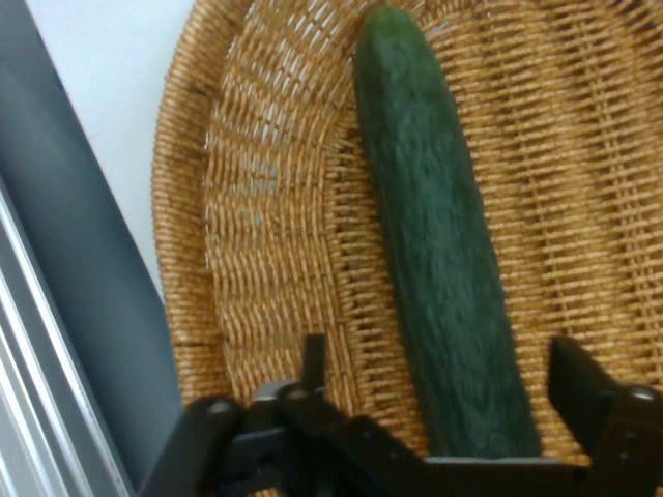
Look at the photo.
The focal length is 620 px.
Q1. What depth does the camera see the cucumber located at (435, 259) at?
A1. 22.2 cm

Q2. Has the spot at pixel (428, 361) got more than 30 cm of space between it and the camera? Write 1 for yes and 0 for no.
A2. 0

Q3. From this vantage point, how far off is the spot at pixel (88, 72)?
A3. 35.1 cm

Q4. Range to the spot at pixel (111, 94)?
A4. 34.5 cm

